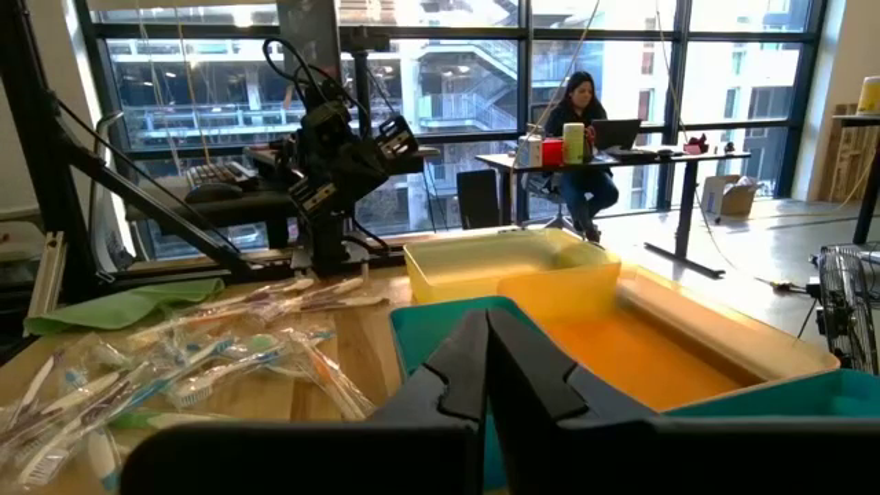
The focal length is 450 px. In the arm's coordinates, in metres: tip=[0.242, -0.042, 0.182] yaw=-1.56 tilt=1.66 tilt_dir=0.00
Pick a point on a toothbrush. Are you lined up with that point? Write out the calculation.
Toothbrush: pixel (190, 392)
Spot straight below the gripper: below the image
Offset right in the image ≈ -0.249 m
Offset up in the image ≈ 0.246 m
Image right, in the arm's axes = (cos(yaw), sin(yaw)) = (cos(-1.56), sin(-1.56)) = (0.011, -1.000)
Image up, in the arm's axes = (-sin(yaw), cos(yaw)) = (1.000, 0.011)
Move = offset right * image right + offset up * image up = -0.249 * (0.011, -1.000) + 0.246 * (1.000, 0.011) = (0.243, 0.252) m
Target = tip + move = (0.242, -0.042) + (0.243, 0.252) = (0.485, 0.210) m
Length of the move = sqrt(0.243^2 + 0.252^2) = 0.350 m
Lined up (within 0.02 m)? 0.350 >= 0.02, so no
